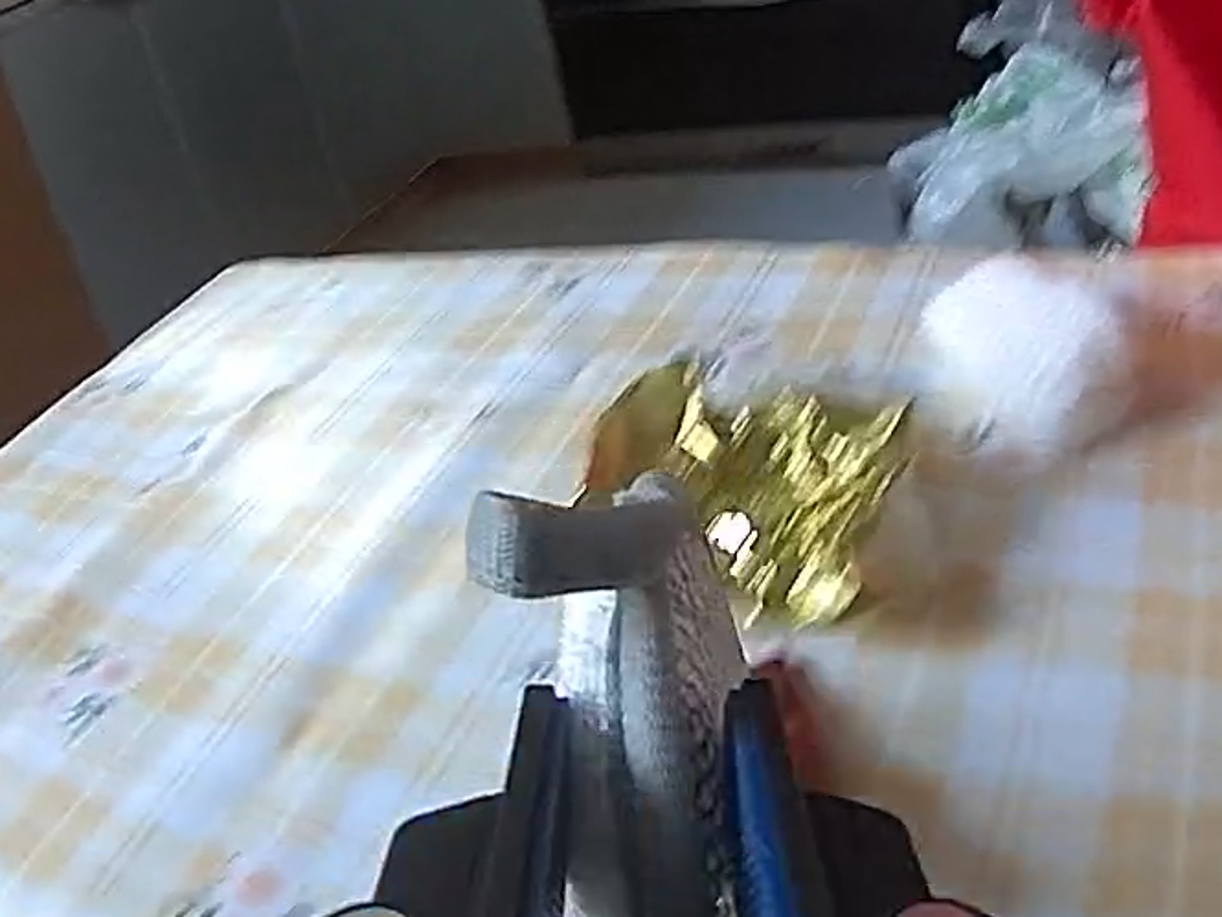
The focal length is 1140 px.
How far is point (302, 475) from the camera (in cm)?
61.9
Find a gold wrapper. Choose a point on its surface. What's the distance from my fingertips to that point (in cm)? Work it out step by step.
Where the fingertips would meet: pixel (654, 756), depth ≈ 12.9 cm
Gold wrapper: pixel (789, 473), depth ≈ 46.0 cm
Ahead = object depth - fingertip depth = 46.0 - 12.9 = 33.1 cm
Right of the fingertips ≈ 5.8 cm
Down from the fingertips ≈ -2.5 cm
Distance = √(ahead² + right² + down²) = √(33.1² + 5.8² + (-2.5)²) = 33.7 cm
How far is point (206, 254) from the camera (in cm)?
179.9
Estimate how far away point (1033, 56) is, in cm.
131.9
